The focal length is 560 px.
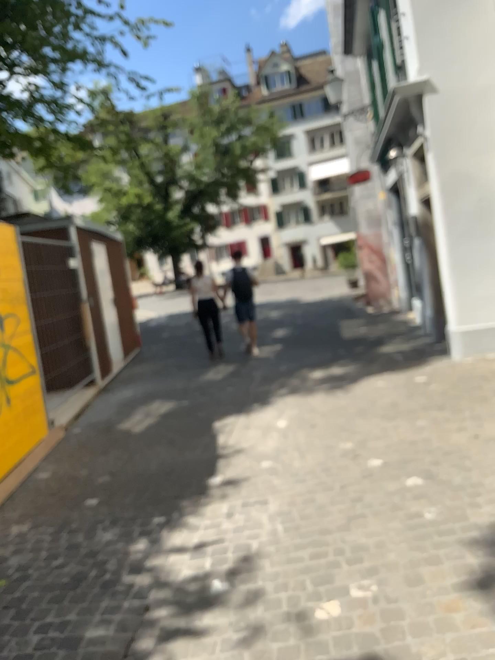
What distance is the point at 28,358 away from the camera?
16.4 ft

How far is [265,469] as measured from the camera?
3986 millimetres

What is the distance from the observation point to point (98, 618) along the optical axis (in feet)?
8.34

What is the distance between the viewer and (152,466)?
14.6ft

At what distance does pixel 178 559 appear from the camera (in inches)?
115

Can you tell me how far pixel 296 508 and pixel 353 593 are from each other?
3.10 ft

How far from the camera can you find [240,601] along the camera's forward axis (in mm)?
2453

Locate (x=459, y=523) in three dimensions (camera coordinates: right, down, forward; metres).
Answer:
(1.00, 0.93, 2.66)

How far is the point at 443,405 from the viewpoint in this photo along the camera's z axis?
4488 millimetres

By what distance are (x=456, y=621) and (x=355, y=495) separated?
121 cm

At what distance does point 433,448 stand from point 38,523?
2615 millimetres

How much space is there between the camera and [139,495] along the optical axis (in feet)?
12.8

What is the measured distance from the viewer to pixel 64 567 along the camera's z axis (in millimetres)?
3031

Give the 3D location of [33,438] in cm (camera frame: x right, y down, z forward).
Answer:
(-191, 98, 496)

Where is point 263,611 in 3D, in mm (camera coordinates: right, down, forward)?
(61, 1191, 2344)

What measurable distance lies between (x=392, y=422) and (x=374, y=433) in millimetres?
229
